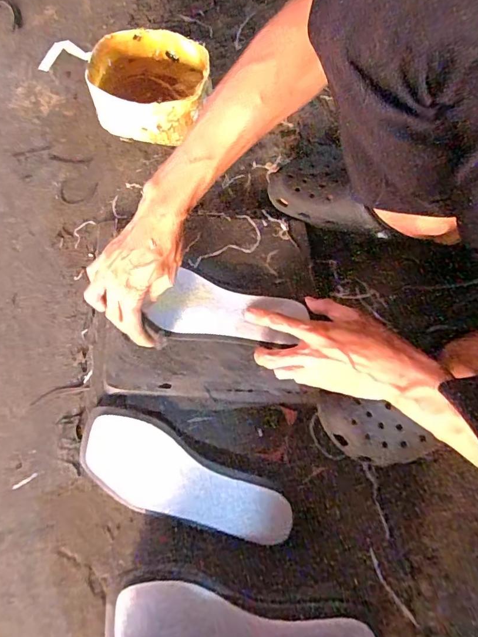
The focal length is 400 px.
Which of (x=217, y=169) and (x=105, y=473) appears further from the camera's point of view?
(x=105, y=473)

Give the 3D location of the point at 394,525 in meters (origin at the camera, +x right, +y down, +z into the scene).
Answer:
(0.166, 0.211, 0.574)

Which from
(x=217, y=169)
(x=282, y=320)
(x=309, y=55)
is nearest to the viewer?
(x=309, y=55)

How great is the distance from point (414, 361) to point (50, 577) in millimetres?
471

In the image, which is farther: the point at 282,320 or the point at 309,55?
the point at 282,320

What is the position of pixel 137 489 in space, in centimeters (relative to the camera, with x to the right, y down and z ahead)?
(-12.7, 18.7, 54.2)

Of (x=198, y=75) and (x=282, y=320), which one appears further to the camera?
(x=198, y=75)

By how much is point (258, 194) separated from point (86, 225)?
0.922 ft

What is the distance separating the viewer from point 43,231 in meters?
0.592

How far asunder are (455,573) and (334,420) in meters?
0.189

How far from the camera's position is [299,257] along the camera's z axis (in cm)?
58.3

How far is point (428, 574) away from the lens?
1.848 ft

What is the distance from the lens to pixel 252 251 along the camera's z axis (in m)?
0.579

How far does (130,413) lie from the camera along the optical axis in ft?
1.772

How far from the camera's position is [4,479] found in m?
0.544

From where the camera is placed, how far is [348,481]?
22.72 inches

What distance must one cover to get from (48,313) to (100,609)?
340mm

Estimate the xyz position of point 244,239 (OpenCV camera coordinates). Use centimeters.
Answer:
(0.5, -12.3, 58.1)

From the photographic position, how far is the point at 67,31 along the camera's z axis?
2.169ft

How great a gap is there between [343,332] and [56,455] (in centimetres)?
38.9

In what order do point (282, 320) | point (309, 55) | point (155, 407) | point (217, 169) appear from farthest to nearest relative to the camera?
point (155, 407), point (282, 320), point (217, 169), point (309, 55)

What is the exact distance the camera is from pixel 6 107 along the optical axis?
0.619 m

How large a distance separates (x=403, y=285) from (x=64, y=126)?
1.948 feet
